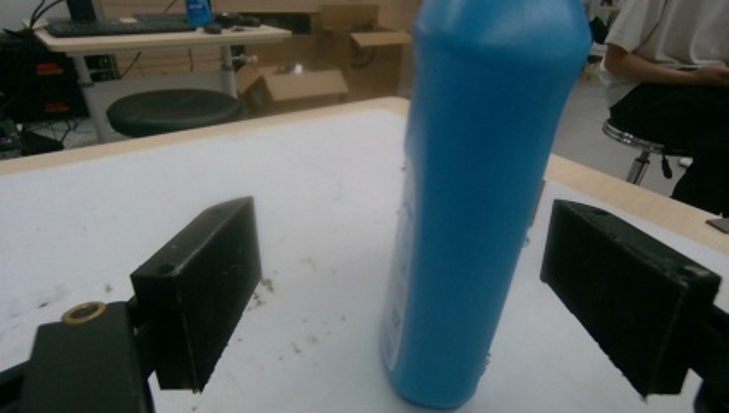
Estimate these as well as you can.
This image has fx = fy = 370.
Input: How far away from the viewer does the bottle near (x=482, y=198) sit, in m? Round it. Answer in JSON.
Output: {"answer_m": 0.12}
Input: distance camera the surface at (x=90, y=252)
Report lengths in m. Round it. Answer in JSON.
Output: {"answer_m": 0.25}
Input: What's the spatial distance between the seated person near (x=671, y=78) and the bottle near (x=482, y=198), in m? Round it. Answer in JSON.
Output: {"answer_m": 1.37}
